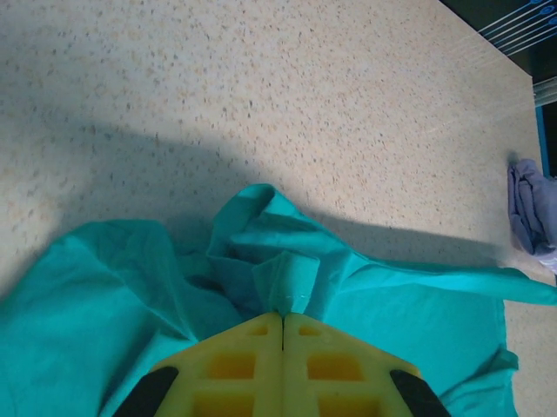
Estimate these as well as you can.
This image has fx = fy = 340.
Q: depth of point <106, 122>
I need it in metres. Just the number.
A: 0.218
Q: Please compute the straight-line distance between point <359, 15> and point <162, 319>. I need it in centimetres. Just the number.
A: 38.2
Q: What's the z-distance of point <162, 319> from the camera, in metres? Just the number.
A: 0.207
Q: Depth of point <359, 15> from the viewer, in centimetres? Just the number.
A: 38.9
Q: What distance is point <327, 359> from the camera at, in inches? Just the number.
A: 2.8
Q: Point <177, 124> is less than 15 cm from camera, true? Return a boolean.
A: false
